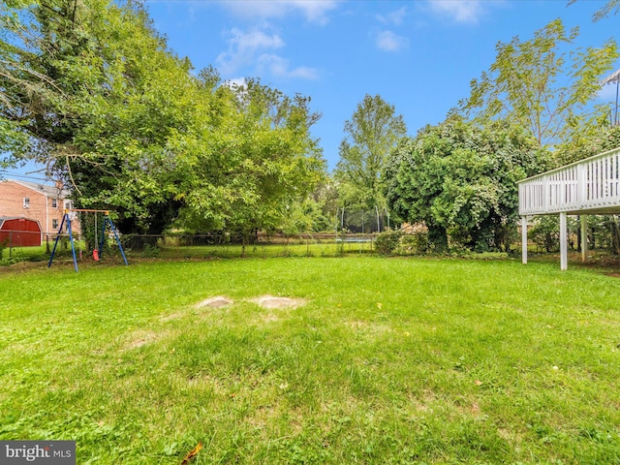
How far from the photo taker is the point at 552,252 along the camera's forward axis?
1151cm

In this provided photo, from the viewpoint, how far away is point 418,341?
293 cm

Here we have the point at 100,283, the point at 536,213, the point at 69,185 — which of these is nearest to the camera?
the point at 100,283

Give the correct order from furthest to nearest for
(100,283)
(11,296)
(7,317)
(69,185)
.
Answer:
1. (69,185)
2. (100,283)
3. (11,296)
4. (7,317)

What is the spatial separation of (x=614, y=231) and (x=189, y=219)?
15.5 m

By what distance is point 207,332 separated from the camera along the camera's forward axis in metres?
3.22

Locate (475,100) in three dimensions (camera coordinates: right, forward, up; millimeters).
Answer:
(8902, 15047, 7127)

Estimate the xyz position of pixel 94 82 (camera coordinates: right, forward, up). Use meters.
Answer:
(-6.82, 8.84, 4.74)

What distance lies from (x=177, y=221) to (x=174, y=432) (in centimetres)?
1241

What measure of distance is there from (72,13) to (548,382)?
48.0ft

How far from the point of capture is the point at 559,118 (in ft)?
45.5

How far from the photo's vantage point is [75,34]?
9.20 metres

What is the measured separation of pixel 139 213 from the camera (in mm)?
10414

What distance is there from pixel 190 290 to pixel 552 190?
377 inches

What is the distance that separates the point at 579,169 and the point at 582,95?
9.81m

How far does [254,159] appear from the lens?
10883 millimetres

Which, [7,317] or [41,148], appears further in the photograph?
[41,148]

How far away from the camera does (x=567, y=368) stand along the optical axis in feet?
7.82

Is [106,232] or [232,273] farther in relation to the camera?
[106,232]

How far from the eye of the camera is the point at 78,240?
10844 millimetres

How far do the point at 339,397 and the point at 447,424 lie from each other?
27.6 inches

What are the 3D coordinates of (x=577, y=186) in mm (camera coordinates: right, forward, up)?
(6607, 6887, 1135)
